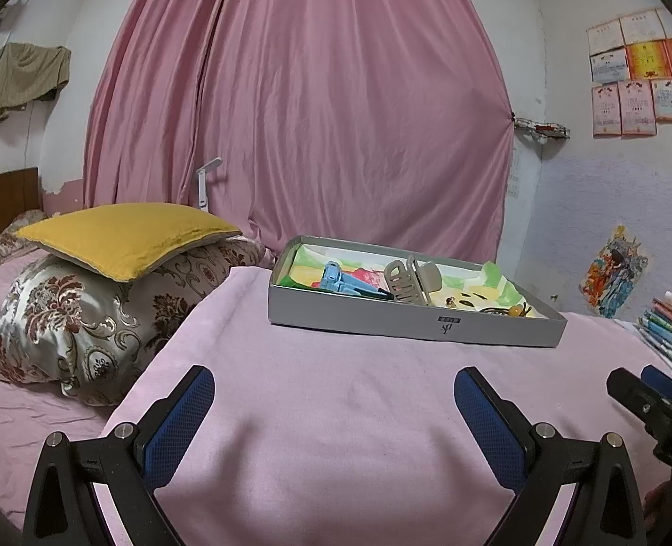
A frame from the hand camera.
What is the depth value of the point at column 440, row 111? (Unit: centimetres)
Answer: Approximately 117.9 centimetres
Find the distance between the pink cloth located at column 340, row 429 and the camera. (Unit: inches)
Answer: Approximately 5.9 inches
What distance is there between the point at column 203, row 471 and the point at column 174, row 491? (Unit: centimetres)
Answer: Approximately 1.9 centimetres
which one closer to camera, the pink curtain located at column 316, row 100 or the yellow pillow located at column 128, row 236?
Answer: The yellow pillow
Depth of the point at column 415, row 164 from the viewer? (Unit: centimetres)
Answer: Approximately 128.2 centimetres
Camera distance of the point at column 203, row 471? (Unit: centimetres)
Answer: Approximately 10.3 centimetres
